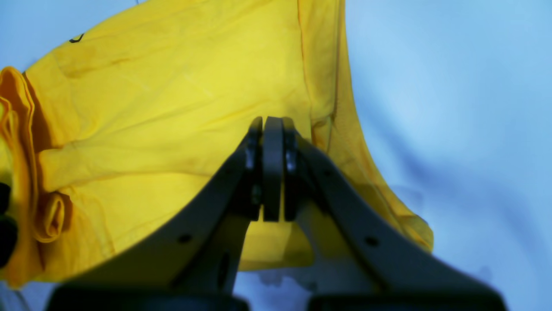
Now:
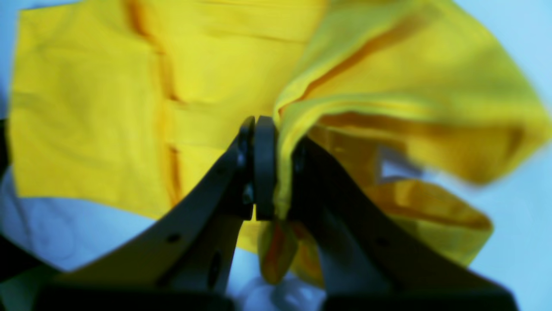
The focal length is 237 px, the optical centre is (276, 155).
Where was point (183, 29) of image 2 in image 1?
[53, 66]
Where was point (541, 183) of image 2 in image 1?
[400, 66]
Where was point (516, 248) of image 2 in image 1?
[416, 141]
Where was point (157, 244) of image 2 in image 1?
on the gripper
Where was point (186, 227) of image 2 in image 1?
on the gripper
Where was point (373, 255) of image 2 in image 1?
on the gripper
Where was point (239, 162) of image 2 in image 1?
on the gripper
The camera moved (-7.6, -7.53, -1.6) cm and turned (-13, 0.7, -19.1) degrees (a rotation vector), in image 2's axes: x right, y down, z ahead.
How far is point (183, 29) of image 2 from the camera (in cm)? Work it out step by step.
In image 1: (53, 66)
Lens distortion: small
Without the rotation = (53, 66) rotated by (13, -0.7, 19.1) degrees = (68, -89)
Shift in y = -89 − 29 = -118 px
Pixels from centre = -89 − 155 = -244 px
Depth = (focal length × move down − pixels from centre × move ahead) / shift = (237 × (-7.53) − (-244) × (-1.6)) / (-118) = (-1784.61 − 390.4) / (-118) = -2175.01 / (-118) = 18.4 cm
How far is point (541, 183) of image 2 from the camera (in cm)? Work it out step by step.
In image 1: (400, 66)
Lens distortion: too large to triangulate
Estimated depth ≈ 14.8 cm
